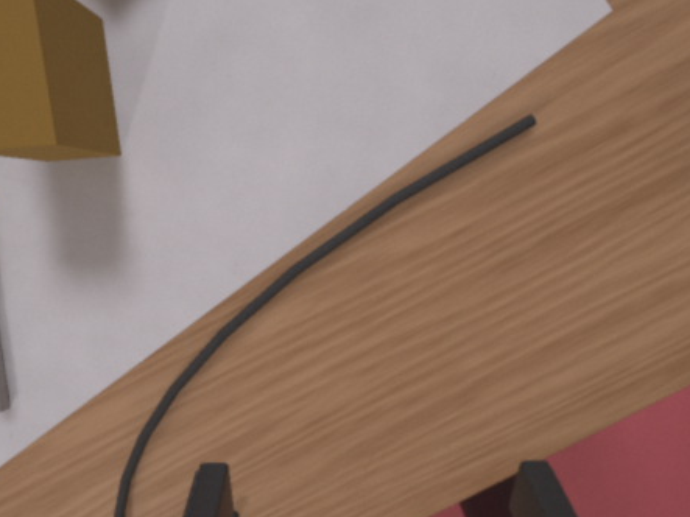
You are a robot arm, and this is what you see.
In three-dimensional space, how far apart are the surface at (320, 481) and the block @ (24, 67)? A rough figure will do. 237 millimetres
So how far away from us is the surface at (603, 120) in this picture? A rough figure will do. 238 millimetres
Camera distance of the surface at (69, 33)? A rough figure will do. 199 millimetres
